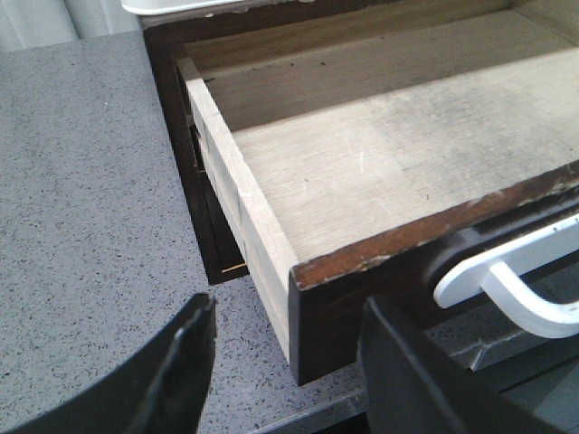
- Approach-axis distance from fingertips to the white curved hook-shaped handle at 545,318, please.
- roughly 3.2 cm
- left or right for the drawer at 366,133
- right
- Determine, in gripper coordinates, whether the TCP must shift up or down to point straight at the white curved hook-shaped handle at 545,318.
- down
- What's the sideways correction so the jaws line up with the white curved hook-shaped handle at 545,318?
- right: 8.9 cm
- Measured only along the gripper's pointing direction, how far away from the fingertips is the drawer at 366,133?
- roughly 19.3 cm
